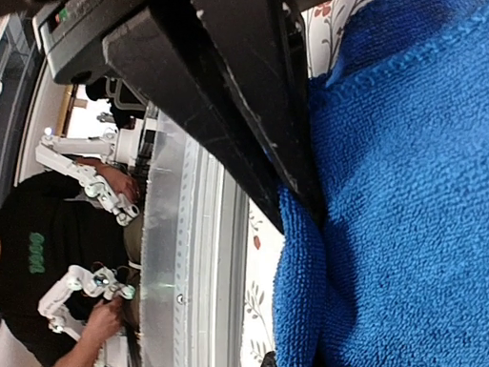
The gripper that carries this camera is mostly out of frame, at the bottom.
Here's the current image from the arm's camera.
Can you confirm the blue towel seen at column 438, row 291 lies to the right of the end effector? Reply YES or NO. YES
